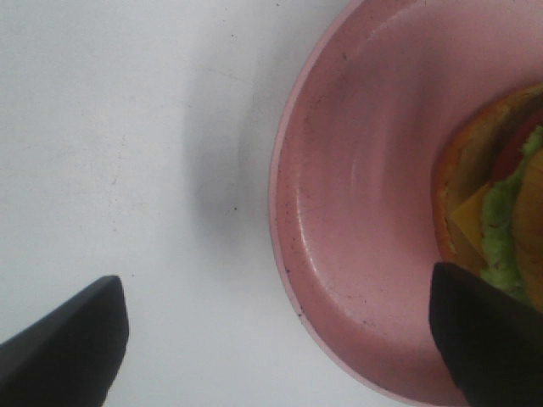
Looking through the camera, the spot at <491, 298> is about 9.8 cm away.
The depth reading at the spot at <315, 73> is 17.4 cm.
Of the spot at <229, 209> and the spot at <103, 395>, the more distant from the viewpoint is the spot at <229, 209>.
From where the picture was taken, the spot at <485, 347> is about 9.6 cm away.
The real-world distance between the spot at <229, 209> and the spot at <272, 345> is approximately 6.8 cm.
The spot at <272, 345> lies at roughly 20.0 cm from the camera.
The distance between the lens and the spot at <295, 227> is 18.7 cm.
